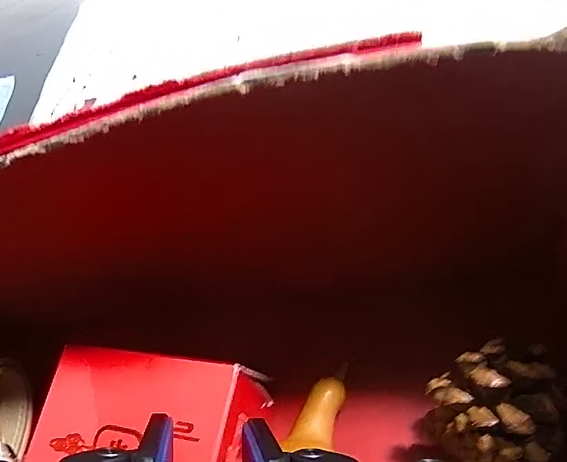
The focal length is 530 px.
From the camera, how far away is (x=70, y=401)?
207 mm

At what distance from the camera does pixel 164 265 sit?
22.4cm

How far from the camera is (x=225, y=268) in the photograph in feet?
0.744

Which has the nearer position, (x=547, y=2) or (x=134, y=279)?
(x=134, y=279)

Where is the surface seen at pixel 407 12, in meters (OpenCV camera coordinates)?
(0.095, -0.163, 0.371)

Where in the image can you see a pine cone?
(497,406)

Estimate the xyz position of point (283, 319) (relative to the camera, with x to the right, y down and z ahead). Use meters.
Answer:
(0.000, 0.040, 0.245)

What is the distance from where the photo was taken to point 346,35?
0.373 m

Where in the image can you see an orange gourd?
(323, 406)

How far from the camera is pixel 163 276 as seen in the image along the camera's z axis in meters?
0.232

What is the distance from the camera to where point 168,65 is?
41.6 centimetres

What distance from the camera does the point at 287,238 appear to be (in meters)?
0.208

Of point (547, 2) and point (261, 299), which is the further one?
point (547, 2)

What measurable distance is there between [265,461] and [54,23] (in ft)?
1.980

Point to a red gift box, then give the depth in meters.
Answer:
(135, 399), 0.197 meters

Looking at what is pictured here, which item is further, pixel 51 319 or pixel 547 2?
pixel 547 2

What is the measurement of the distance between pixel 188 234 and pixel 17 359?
148mm

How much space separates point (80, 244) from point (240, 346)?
3.39 inches

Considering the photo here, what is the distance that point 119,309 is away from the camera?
25.8cm
